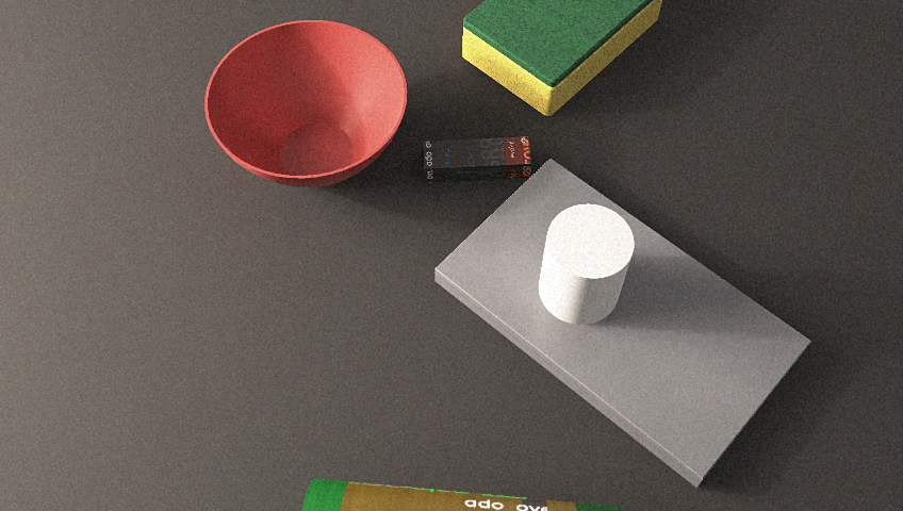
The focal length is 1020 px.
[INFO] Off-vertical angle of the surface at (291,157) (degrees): 90
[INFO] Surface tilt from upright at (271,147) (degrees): 40
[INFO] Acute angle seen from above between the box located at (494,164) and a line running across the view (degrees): 4
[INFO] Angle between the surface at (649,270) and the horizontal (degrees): 0
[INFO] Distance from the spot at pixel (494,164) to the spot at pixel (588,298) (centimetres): 10.7
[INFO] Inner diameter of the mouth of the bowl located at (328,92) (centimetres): 10.1
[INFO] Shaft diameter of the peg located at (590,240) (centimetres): 4.0
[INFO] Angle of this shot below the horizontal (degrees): 60
